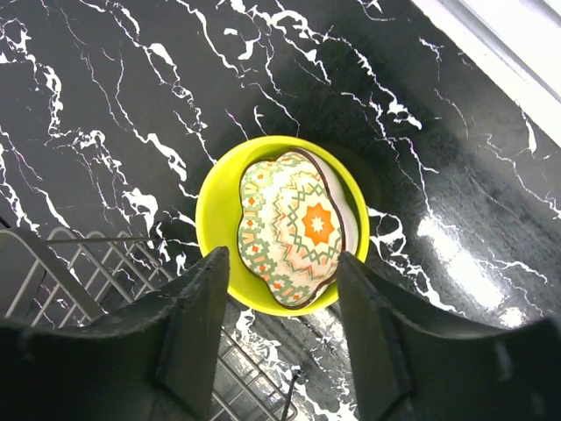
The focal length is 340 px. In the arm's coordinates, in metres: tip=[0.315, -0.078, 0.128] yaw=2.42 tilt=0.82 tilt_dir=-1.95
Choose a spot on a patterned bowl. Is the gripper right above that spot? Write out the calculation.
Patterned bowl: at (294, 231)
Spot straight below the gripper: (313, 236)
Offset right in the picture: about -0.011 m
Offset up in the picture: about 0.002 m
Picture right, in the arm's axes = (cos(yaw), sin(yaw)) = (cos(2.42), sin(2.42)) = (-0.751, 0.661)
Picture up, in the arm's axes = (-sin(yaw), cos(yaw)) = (-0.661, -0.751)
Move = offset right * picture right + offset up * picture up = -0.011 * (-0.751, 0.661) + 0.002 * (-0.661, -0.751) = (0.007, -0.009) m
Goal = tip + move = (0.315, -0.078) + (0.007, -0.009) = (0.322, -0.087) m
Distance to move = sqrt(0.007^2 + (-0.009)^2) = 0.011 m
Lined up (within 0.02 m)? 0.011 < 0.02, so yes
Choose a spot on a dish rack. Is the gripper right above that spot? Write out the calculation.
Dish rack: at (49, 300)
Spot straight below the gripper: (313, 236)
Offset right in the picture: about -0.253 m
Offset up in the picture: about -0.076 m
Picture right, in the arm's axes = (cos(yaw), sin(yaw)) = (cos(2.42), sin(2.42)) = (-0.751, 0.661)
Picture up, in the arm's axes = (-sin(yaw), cos(yaw)) = (-0.661, -0.751)
Move = offset right * picture right + offset up * picture up = -0.253 * (-0.751, 0.661) + (-0.076) * (-0.661, -0.751) = (0.240, -0.110) m
Goal = tip + move = (0.315, -0.078) + (0.240, -0.110) = (0.555, -0.188) m
Distance to move = sqrt(0.240^2 + (-0.110)^2) = 0.264 m
Lined up (within 0.02 m)? 0.264 >= 0.02, so no
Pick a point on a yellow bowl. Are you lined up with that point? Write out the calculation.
Yellow bowl: at (219, 205)
Spot straight below the gripper: (313, 236)
Offset right in the picture: about -0.068 m
Offset up in the picture: about 0.016 m
Picture right, in the arm's axes = (cos(yaw), sin(yaw)) = (cos(2.42), sin(2.42)) = (-0.751, 0.661)
Picture up, in the arm's axes = (-sin(yaw), cos(yaw)) = (-0.661, -0.751)
Move = offset right * picture right + offset up * picture up = -0.068 * (-0.751, 0.661) + 0.016 * (-0.661, -0.751) = (0.040, -0.057) m
Goal = tip + move = (0.315, -0.078) + (0.040, -0.057) = (0.355, -0.135) m
Distance to move = sqrt(0.040^2 + (-0.057)^2) = 0.070 m
Lined up (within 0.02 m)? 0.070 >= 0.02, so no
